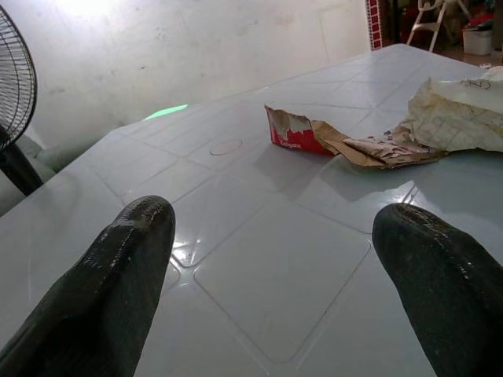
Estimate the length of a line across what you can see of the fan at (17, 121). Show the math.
Physical span ≈ 41.1 cm
Edges: (12, 22), (22, 191)
Span in the image = √((22 − 12)² + (191 − 22)²) = 169 px
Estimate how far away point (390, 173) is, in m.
0.284
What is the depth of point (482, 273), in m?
0.064
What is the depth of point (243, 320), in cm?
19.1
